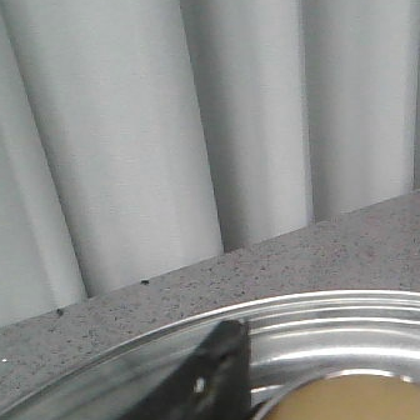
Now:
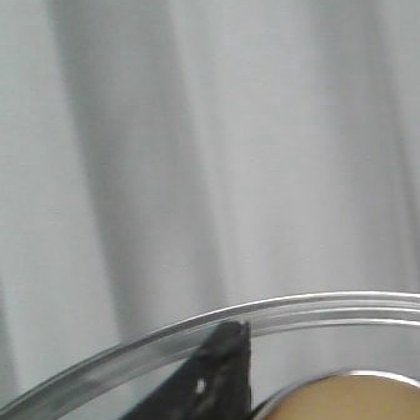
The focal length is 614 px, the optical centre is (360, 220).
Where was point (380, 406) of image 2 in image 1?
moved
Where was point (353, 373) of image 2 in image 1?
moved
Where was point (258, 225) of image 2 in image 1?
out of view
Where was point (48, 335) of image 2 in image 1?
out of view
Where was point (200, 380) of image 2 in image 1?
on the gripper
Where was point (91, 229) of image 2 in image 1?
out of view
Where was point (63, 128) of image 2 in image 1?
out of view
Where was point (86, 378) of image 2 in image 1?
moved
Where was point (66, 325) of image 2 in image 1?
out of view
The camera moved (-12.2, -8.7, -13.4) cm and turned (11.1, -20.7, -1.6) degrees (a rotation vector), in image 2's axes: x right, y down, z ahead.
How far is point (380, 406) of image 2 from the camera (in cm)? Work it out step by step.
Match in image 1: it moved, so can't triangulate
Estimated depth: about 9.5 cm
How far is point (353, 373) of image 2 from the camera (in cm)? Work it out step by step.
Match in image 1: it moved, so can't triangulate
Estimated depth: about 10.1 cm
